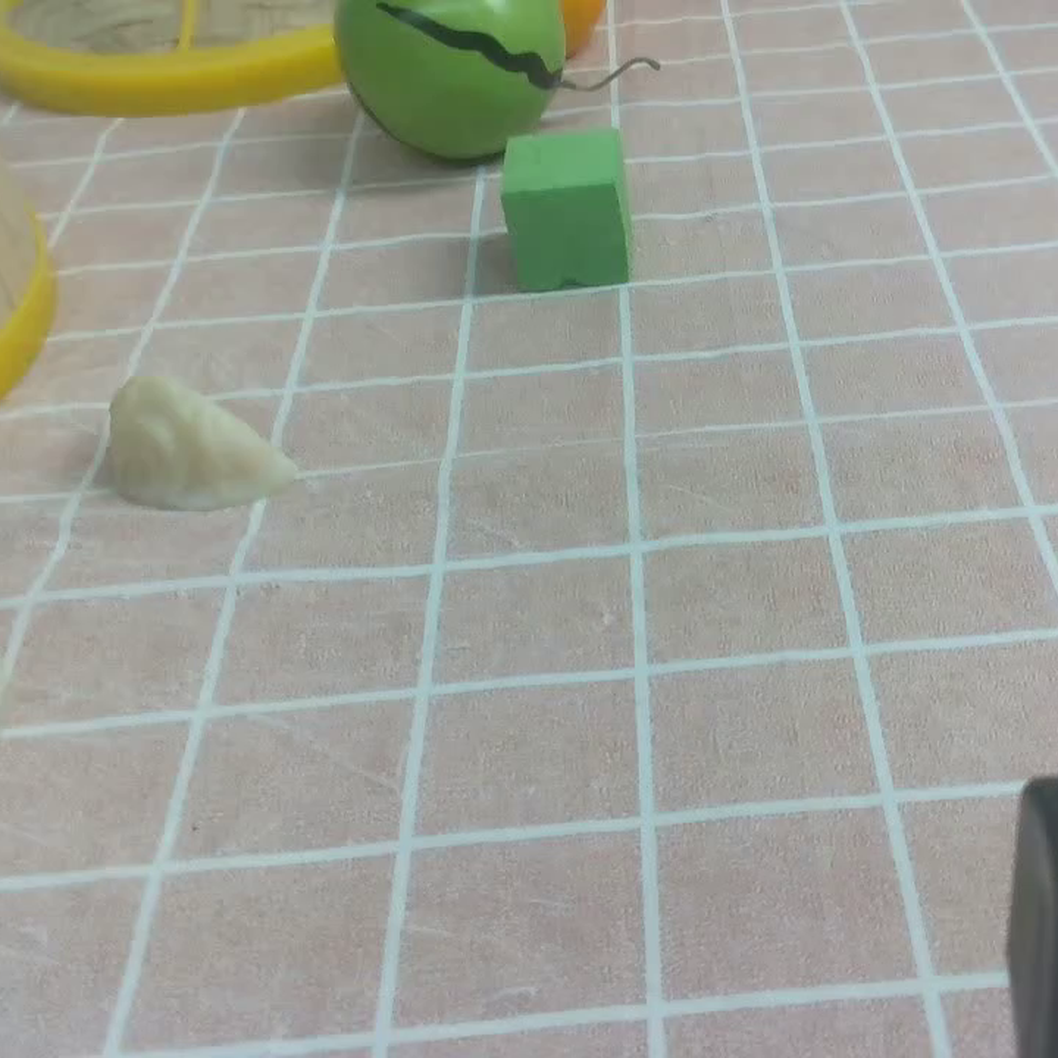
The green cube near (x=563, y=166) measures 4 cm across.
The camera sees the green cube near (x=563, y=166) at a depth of 39 cm.
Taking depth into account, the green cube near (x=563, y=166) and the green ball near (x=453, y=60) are 7 cm apart.
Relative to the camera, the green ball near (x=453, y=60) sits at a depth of 42 cm.
